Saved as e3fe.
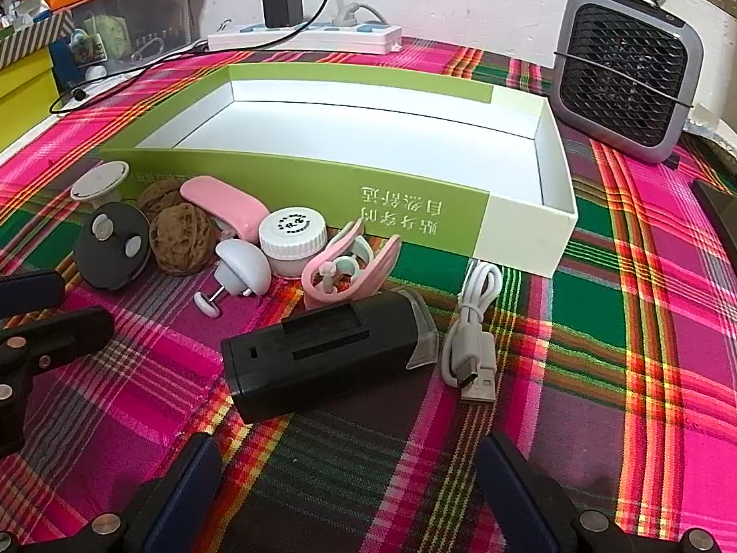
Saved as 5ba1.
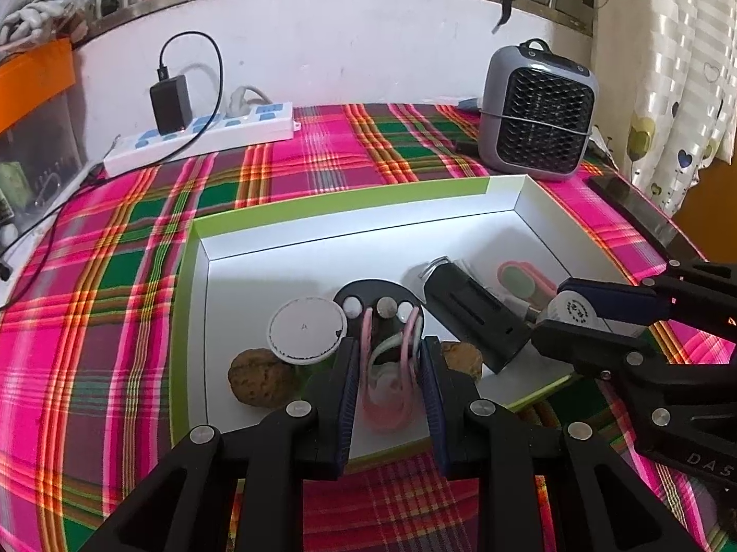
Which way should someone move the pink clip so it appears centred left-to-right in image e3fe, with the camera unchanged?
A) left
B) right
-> B) right
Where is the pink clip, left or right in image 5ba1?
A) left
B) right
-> B) right
